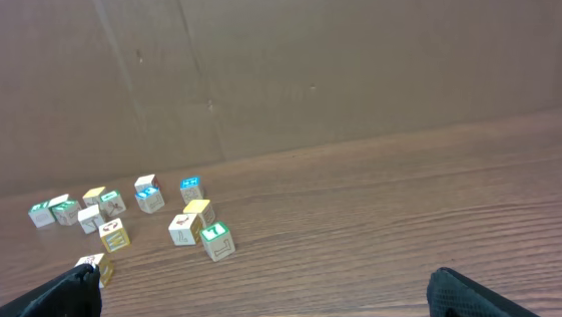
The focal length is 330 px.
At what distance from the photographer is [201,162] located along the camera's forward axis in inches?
25.99

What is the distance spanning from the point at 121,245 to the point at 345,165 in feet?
1.182

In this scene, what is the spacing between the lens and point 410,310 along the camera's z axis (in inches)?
11.04

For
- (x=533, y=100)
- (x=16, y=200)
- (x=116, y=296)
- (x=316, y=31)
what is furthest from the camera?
(x=16, y=200)

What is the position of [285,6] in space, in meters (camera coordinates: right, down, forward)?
(0.006, -0.247, 0.532)

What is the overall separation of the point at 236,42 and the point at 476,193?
428mm

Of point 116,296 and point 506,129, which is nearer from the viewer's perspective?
point 116,296

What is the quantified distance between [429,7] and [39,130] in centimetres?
76.7

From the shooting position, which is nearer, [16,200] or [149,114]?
[149,114]

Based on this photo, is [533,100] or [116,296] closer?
[116,296]

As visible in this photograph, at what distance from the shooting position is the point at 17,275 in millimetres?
432

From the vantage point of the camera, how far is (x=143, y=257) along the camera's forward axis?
0.417 metres

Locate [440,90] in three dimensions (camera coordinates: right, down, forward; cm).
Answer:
(28.0, -11.9, 57.9)

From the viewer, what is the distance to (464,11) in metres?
0.525

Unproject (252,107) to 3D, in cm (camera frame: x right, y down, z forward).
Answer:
(-5.3, -9.4, 60.5)

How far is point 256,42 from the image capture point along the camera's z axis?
55.7 cm

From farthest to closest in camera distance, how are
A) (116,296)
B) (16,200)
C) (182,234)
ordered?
(16,200) → (182,234) → (116,296)

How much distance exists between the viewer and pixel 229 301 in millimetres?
325

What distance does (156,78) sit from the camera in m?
0.591

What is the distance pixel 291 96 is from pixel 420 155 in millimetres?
242

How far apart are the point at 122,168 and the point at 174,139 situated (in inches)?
5.54

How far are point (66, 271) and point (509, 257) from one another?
0.520 m

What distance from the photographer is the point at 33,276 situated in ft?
1.389
